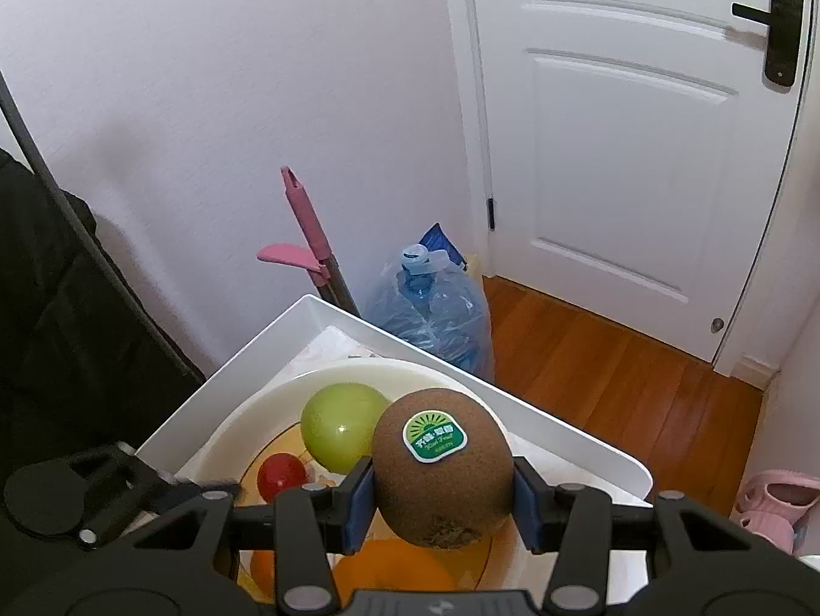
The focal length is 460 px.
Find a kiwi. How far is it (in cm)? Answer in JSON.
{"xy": [452, 502], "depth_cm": 11.9}
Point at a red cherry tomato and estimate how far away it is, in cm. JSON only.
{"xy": [282, 472], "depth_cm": 24.5}
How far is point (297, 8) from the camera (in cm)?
60.0
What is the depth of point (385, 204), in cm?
103.5
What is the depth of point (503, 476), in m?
0.12
